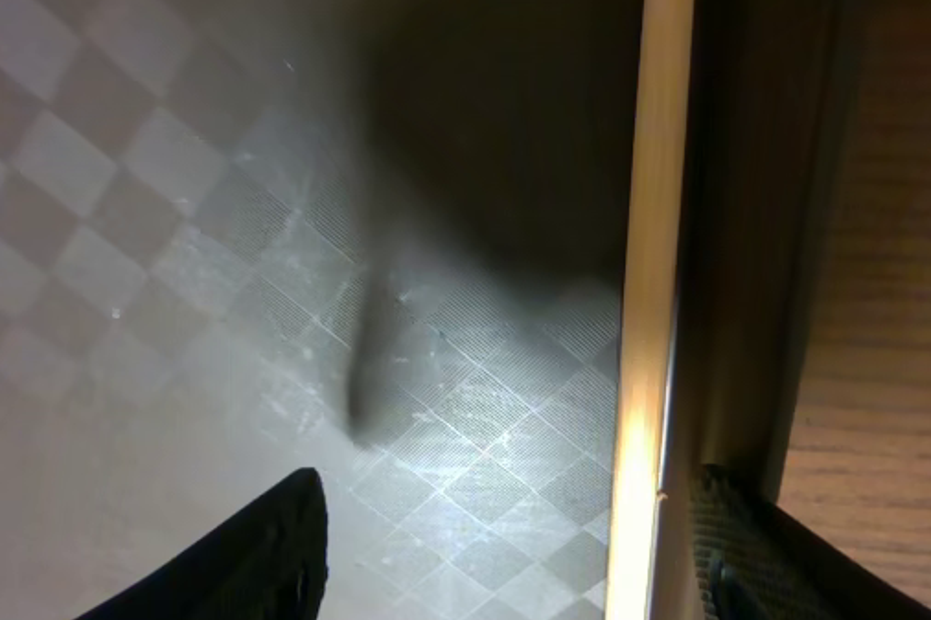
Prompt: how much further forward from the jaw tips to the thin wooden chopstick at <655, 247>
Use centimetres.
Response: Around 1.5 centimetres.

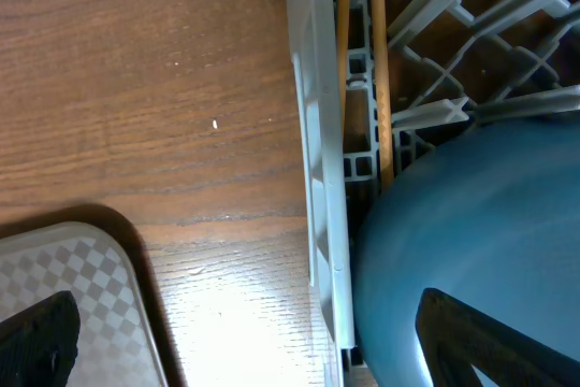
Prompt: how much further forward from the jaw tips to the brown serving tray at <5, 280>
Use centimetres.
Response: Around 16.2 centimetres.

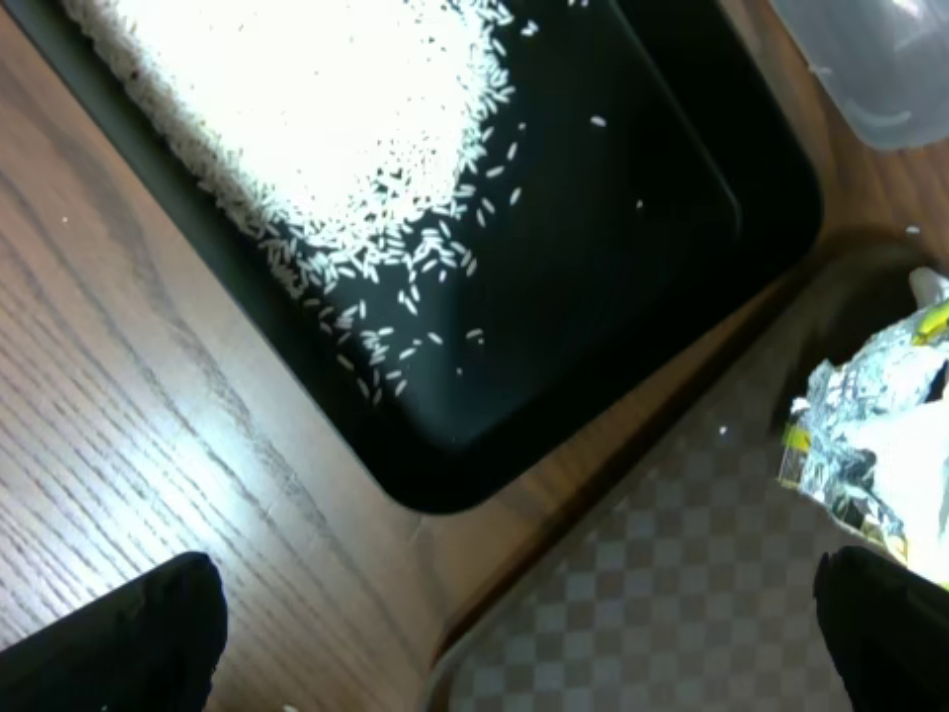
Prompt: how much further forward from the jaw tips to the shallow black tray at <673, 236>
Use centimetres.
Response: Around 18.1 centimetres.

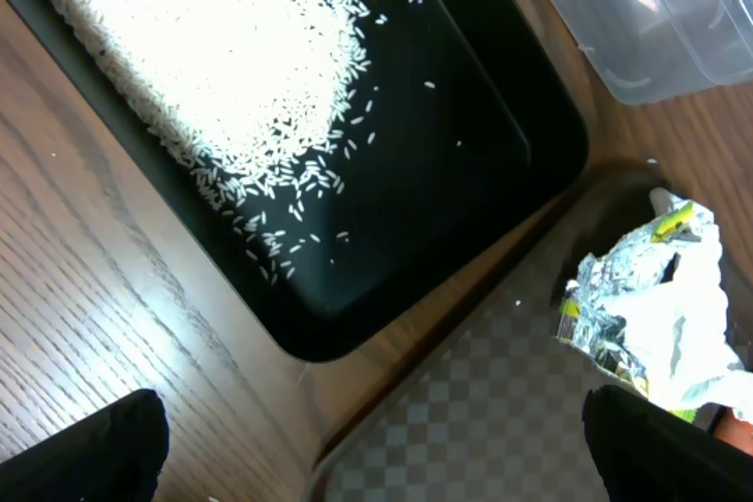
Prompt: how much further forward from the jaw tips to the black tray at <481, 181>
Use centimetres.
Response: Around 17.7 centimetres.

